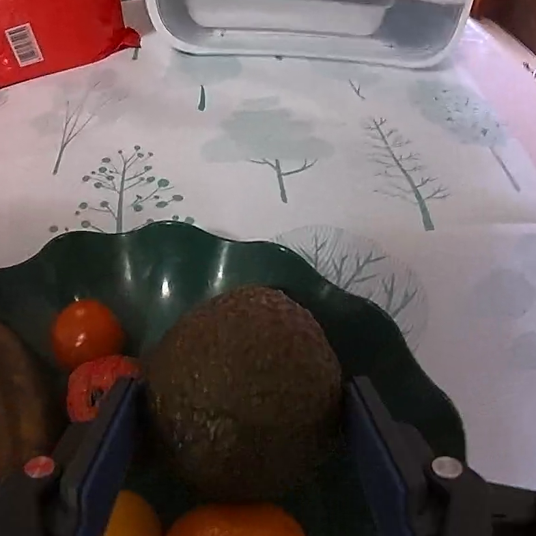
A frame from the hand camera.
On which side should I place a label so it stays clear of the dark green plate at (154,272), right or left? right
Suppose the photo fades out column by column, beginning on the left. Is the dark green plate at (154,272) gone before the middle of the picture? yes
